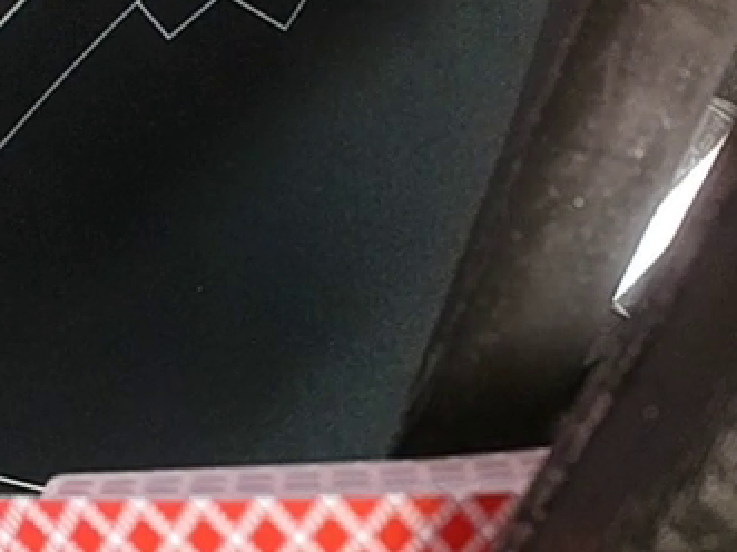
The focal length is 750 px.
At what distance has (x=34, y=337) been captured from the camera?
168 mm

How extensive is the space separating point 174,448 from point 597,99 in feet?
0.50

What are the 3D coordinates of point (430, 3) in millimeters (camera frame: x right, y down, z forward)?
(14, -63, 165)

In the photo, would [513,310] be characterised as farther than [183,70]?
No

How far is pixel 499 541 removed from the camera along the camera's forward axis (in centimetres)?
4.5

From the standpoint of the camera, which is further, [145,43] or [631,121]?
[145,43]

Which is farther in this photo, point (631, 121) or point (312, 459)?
point (312, 459)

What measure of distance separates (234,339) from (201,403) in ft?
0.06

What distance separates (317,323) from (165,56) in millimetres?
71

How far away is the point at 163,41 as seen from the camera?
0.16m

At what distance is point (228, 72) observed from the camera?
0.16 metres

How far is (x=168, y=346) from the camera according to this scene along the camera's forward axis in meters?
0.17

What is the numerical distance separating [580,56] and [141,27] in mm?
134

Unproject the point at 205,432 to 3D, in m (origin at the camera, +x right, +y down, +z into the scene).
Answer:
(-0.040, 0.038, 0.177)

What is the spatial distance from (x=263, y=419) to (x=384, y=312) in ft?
0.13

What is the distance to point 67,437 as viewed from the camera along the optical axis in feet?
0.57

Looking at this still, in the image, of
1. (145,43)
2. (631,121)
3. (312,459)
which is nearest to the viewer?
(631,121)

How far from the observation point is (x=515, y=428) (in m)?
0.06

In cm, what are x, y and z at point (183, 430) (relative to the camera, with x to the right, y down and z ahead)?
(-4.5, 3.7, 17.6)

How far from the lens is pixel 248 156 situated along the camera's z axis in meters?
0.17

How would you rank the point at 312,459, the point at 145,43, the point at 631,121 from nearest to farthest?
the point at 631,121 → the point at 145,43 → the point at 312,459

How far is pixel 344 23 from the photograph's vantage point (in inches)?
6.46

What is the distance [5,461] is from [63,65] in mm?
98
